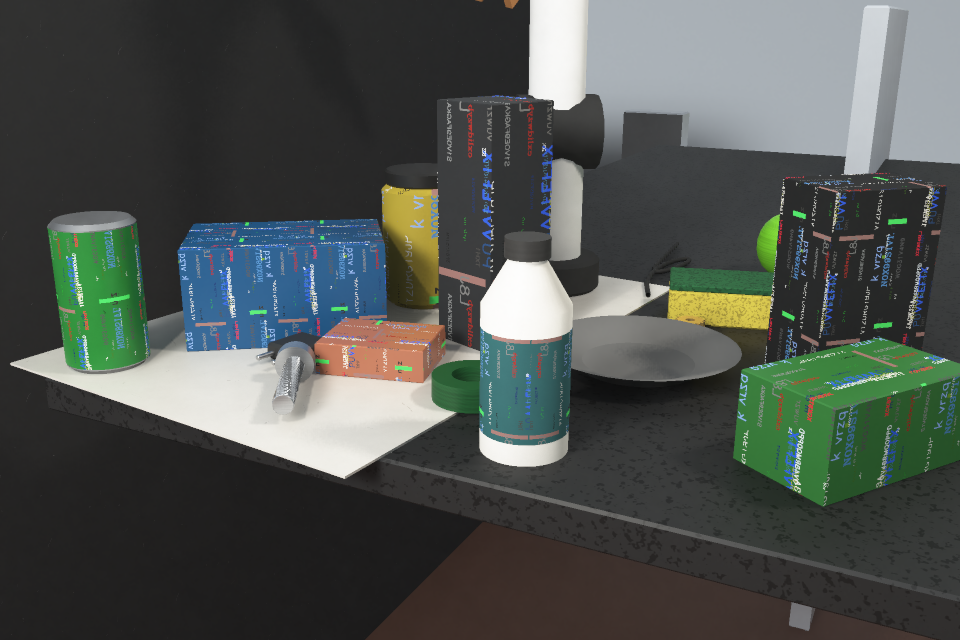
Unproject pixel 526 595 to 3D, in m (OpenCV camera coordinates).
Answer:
(0.102, 0.602, 2.069)

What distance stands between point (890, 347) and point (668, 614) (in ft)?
4.897

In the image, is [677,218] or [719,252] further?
[677,218]

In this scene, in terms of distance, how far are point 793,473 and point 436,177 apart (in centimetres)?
45.6

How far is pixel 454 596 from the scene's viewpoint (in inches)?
81.27

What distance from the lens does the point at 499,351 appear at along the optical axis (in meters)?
0.595

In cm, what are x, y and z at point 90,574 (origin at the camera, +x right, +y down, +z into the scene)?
(-51.0, 33.3, 123.9)

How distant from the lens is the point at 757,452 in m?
0.604

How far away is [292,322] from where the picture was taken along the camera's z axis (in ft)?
2.694

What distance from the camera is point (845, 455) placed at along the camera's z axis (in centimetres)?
56.0

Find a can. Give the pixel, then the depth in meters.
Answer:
[99,291], 0.739 meters

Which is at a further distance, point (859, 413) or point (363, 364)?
point (363, 364)

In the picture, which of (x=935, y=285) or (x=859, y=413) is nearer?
(x=859, y=413)

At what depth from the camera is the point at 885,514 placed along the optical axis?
1.824 feet

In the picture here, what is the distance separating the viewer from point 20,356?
1097mm

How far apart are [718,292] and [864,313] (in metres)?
0.190

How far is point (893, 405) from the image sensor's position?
57.1 centimetres

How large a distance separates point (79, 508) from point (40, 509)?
60 millimetres
